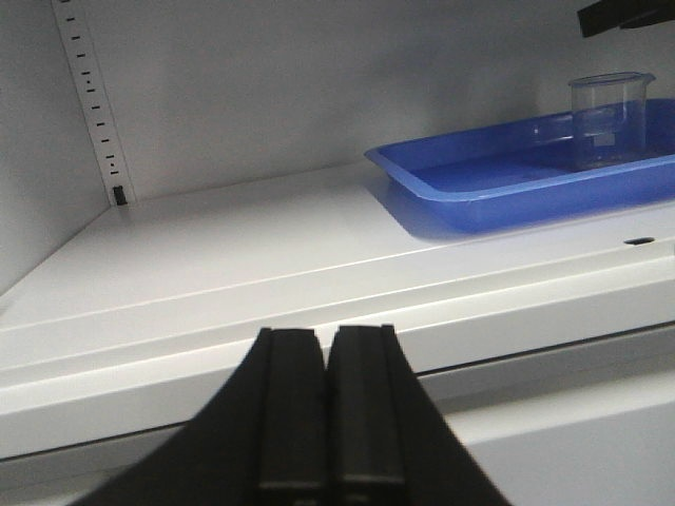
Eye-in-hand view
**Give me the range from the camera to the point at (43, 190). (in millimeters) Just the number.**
482

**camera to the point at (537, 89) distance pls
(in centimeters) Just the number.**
68.4

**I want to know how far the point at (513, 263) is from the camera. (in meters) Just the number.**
0.294

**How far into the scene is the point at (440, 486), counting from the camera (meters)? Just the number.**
0.067

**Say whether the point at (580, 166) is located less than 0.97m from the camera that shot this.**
yes

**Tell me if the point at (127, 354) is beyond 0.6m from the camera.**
no

